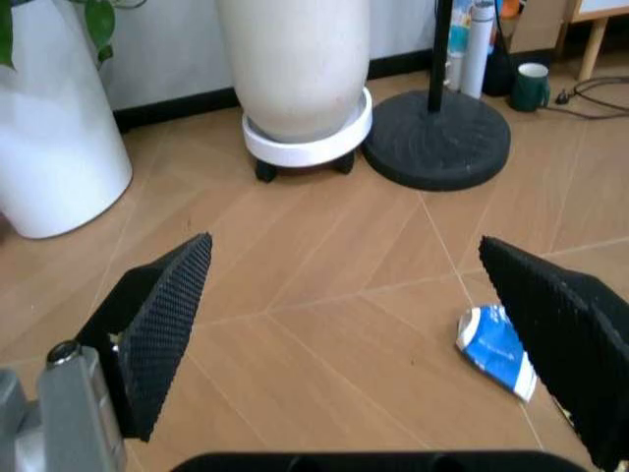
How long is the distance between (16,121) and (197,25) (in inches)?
23.54

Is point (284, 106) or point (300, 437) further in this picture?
point (284, 106)

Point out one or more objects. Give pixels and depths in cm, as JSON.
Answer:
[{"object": "blue-white packet", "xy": [497, 349], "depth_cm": 49.8}]

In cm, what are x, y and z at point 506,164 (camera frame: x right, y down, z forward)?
(51.1, -14.6, 82.9)

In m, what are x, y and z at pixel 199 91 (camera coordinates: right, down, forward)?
(-0.436, -0.424, 1.218)

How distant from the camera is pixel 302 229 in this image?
0.771m

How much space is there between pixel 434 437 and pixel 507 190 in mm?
525

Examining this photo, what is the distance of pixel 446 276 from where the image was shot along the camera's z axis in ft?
2.088

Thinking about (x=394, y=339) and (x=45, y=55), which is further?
(x=45, y=55)

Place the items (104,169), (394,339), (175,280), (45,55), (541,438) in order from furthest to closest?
(104,169), (45,55), (394,339), (541,438), (175,280)

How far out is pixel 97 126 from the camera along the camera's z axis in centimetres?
86.3

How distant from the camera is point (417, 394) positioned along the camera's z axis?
0.505 m

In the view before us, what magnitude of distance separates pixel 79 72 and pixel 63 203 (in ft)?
0.846

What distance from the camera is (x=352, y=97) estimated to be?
80.1cm

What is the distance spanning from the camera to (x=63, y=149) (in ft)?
2.597

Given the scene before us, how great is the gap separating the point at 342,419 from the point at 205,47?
1.070 meters

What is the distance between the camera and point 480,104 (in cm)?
93.0

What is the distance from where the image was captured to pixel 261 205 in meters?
0.847
